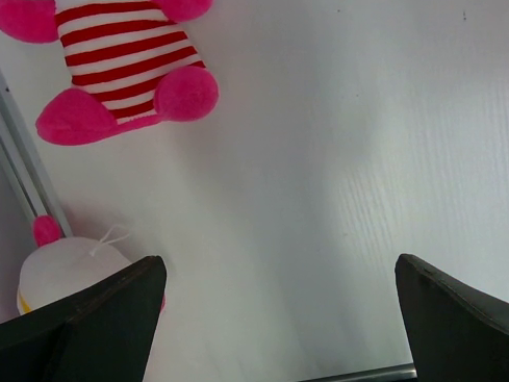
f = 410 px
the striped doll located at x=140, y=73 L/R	Left
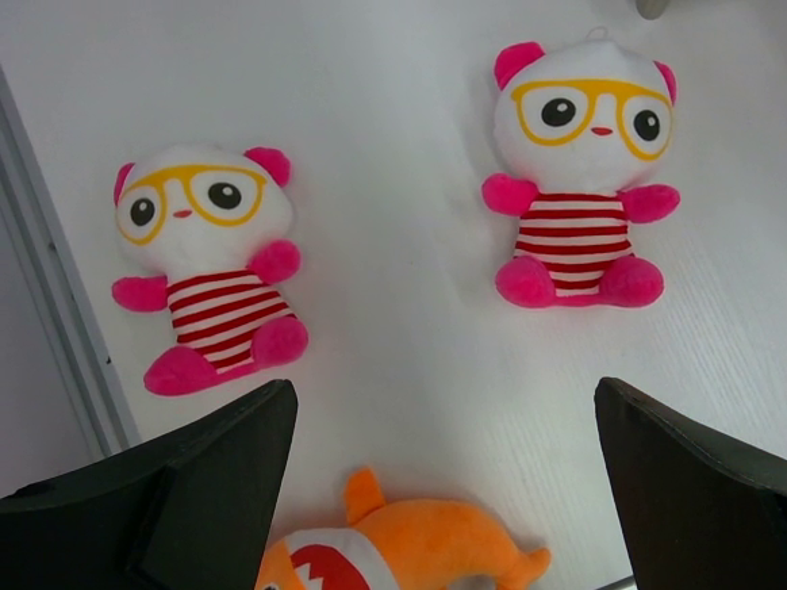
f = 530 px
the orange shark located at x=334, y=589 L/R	Left
